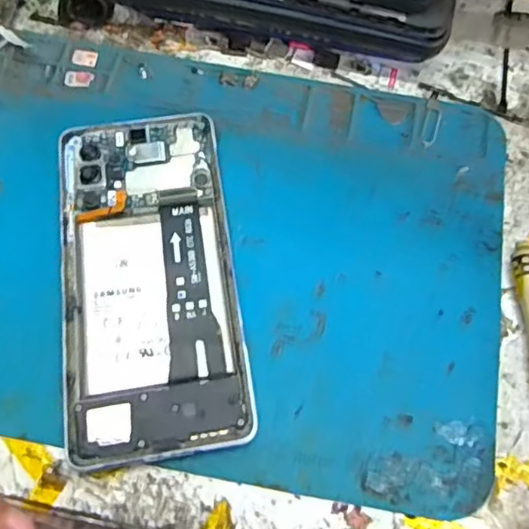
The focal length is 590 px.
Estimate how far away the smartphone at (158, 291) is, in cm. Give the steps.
Edges: (116, 123), (163, 460)
Actual size across the line of sight ≈ 14.9 cm
Size in the image = √((163 − 116)² + (460 − 123)²) = 340 px
Distance = focal length × actual size ÷ size in the image = 590 × 14.9 ÷ 340 = 25.9 cm
